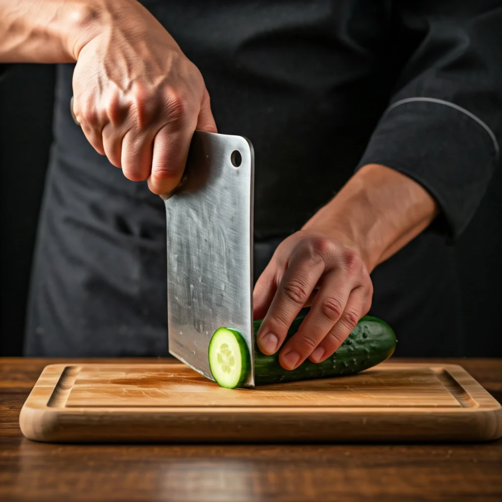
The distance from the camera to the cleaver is 32.0 inches.
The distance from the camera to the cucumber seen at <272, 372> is 31.7 inches.
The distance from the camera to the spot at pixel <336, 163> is 41.8 inches.
